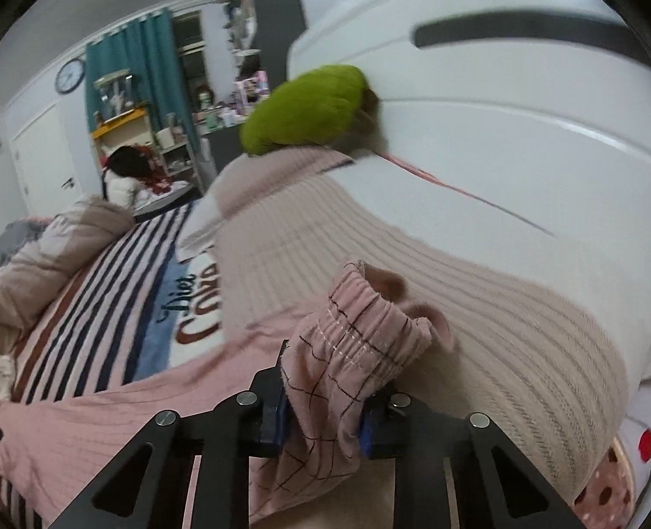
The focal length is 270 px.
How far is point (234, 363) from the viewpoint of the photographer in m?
0.226

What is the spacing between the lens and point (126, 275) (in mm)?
591

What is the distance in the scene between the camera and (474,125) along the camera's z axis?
322mm

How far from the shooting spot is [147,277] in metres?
0.554

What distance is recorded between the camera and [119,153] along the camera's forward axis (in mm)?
1369

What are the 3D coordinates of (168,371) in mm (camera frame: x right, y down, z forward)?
(-182, 122, 253)

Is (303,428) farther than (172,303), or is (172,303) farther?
(172,303)

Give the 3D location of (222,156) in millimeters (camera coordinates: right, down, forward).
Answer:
(-489, -526, 1144)

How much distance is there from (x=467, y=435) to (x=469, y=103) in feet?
1.429

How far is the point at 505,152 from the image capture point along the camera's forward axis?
0.944 ft

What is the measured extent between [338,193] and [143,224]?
100.0cm

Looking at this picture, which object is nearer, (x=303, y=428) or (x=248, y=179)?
(x=303, y=428)

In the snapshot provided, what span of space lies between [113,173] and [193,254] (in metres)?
1.492

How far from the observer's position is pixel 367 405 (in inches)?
2.95

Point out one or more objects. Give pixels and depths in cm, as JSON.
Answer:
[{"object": "ribbed beige pillow", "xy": [476, 297], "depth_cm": 18.7}, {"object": "pants", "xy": [120, 414], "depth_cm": 22.7}, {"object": "gathered elastic waistband", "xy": [367, 328], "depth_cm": 7.7}]

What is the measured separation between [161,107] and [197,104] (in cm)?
39.4

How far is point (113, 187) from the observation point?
1.319 meters

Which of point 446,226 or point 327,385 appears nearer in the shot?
point 327,385
